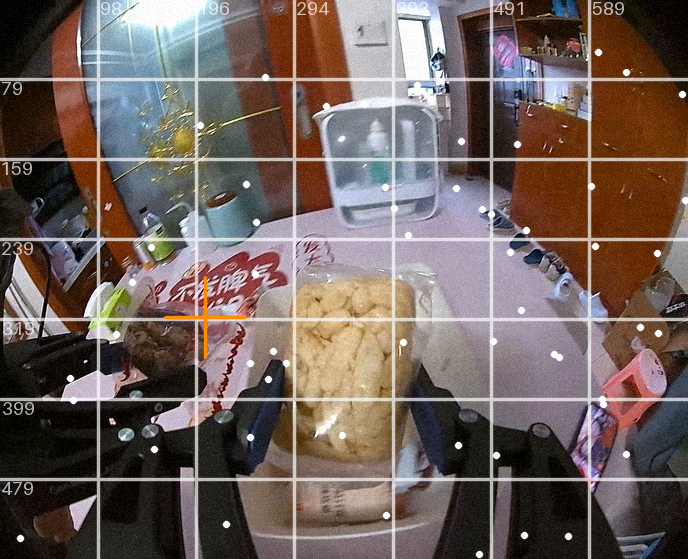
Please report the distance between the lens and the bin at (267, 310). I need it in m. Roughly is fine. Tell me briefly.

About 0.37 metres from the camera.

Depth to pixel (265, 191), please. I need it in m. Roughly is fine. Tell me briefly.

About 0.73 metres.

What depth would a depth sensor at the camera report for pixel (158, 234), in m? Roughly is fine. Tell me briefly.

That's 0.63 metres.

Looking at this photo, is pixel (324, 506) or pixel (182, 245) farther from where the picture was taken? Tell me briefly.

Pixel (182, 245) is more distant.

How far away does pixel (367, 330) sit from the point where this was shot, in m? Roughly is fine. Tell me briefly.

Roughly 0.10 metres from the viewpoint.

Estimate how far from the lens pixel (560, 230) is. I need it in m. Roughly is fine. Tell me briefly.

It's about 1.35 metres away.

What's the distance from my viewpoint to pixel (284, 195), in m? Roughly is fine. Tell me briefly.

Approximately 0.75 metres.

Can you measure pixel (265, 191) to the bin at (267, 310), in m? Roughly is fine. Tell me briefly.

My estimate is 0.52 metres.

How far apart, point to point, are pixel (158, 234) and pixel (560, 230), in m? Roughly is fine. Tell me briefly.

Estimated: 2.22 metres.

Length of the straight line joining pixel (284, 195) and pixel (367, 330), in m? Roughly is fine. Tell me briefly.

Around 0.74 metres, point to point.

